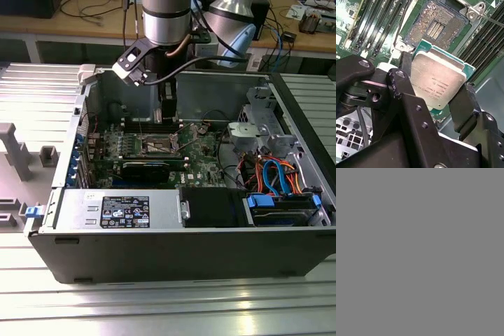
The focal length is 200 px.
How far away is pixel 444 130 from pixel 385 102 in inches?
8.02

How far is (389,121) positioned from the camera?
94 mm

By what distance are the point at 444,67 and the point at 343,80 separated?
7.5 cm

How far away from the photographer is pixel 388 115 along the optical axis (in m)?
0.10

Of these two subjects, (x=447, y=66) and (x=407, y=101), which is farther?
(x=447, y=66)

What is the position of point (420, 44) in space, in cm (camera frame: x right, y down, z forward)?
(0.0, -2.7, 13.5)

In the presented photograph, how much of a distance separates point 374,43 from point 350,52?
3.4cm

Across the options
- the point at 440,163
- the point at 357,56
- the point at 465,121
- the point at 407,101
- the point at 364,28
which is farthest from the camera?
the point at 364,28

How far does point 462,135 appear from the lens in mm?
126

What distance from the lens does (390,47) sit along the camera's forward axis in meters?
0.23

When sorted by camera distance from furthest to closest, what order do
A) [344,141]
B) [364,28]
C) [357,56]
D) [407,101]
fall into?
1. [344,141]
2. [364,28]
3. [357,56]
4. [407,101]

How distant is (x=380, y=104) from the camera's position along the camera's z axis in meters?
0.11

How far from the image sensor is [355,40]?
22.2cm

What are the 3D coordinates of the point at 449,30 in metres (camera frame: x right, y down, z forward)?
(0.033, -0.060, 0.223)

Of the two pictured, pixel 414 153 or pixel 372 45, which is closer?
pixel 414 153

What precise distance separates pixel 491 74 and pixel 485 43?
45 mm

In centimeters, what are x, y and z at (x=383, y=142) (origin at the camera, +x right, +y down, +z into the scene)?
(-1.3, 2.1, 7.2)

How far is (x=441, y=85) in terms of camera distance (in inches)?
5.85

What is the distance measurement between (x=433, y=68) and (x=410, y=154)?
3.22 inches

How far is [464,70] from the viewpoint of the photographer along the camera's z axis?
0.14 meters

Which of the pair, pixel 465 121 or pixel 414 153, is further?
pixel 465 121

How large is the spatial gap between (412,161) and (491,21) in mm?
189

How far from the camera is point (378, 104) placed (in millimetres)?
108
